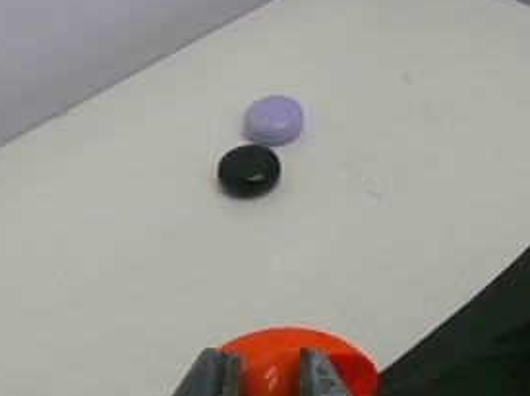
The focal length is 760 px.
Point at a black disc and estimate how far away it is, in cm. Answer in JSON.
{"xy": [250, 169], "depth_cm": 58.1}
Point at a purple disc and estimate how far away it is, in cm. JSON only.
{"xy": [275, 116], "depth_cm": 61.9}
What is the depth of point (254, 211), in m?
0.573
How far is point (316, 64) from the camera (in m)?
0.698
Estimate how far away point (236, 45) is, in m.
0.736
